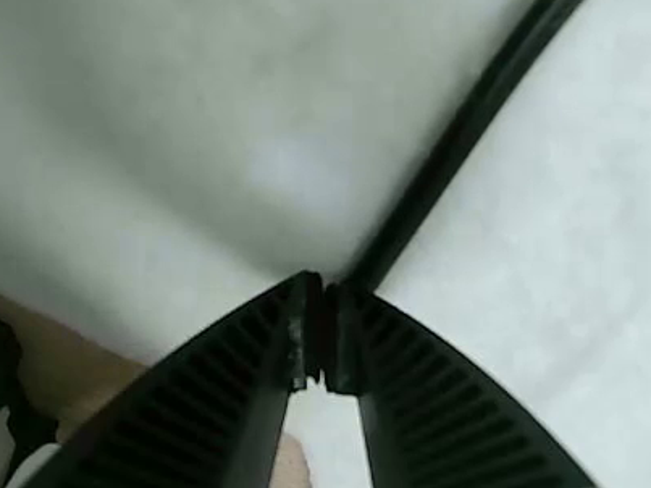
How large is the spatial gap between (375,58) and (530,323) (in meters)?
0.056

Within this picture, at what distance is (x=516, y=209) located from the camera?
11.4 cm

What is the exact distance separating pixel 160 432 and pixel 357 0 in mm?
63

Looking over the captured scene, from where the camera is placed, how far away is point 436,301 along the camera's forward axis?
129 mm

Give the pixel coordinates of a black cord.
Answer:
[548, 16]

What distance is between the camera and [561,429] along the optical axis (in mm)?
142

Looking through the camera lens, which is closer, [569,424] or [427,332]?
[427,332]

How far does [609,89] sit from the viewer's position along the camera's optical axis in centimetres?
10.0

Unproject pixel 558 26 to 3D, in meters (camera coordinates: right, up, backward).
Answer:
(0.031, 0.029, -0.095)

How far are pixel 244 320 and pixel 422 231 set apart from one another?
32 millimetres

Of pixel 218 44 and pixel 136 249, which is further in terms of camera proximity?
pixel 136 249

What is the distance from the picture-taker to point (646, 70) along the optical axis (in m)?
0.097

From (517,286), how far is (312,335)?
0.118ft

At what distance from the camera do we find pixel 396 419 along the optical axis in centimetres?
9.5

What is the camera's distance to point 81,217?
0.133 metres

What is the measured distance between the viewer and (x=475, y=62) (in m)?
0.101

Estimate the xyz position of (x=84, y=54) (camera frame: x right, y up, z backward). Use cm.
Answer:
(-3.7, 2.9, -11.3)
